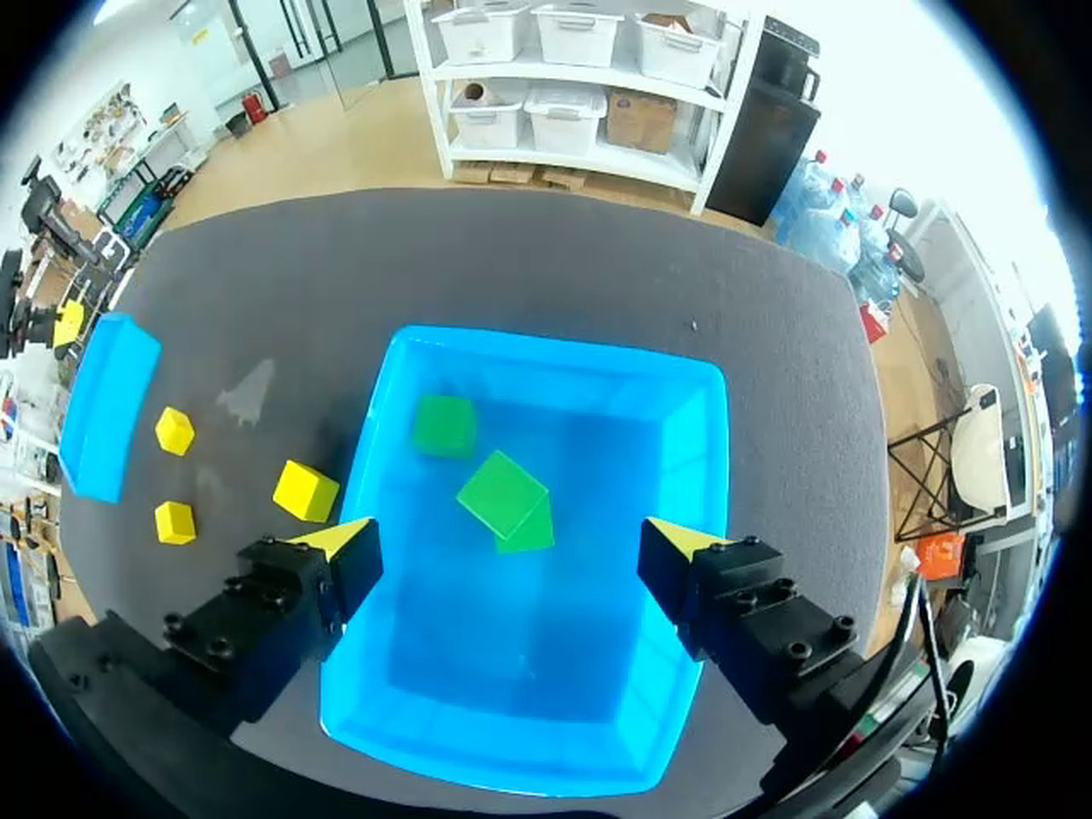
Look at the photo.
### If this photo were mirrored left-to-right, would the green cube @ (502,495) then appear to the right of the yellow cube @ (304,493)?
no

### If this photo were printed on thin paper and viewed through the back against a light, would the yellow cube @ (304,493) appear to the left or right of the green cube @ (502,495)?
right

